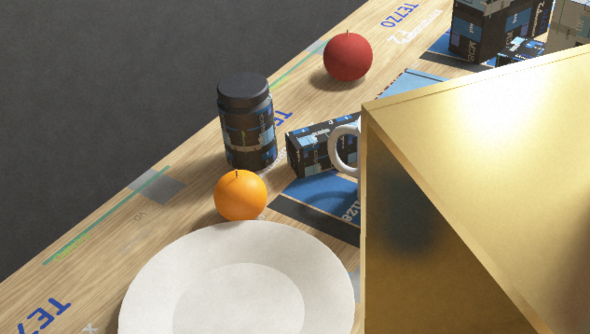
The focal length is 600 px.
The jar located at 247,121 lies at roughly 0.696 metres from the camera.
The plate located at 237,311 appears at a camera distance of 0.582 metres.
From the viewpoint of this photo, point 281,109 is 0.855 metres away.
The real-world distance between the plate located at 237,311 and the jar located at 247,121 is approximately 0.223 metres.
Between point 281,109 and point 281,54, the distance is 0.524 metres.
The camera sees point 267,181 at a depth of 0.735 metres.
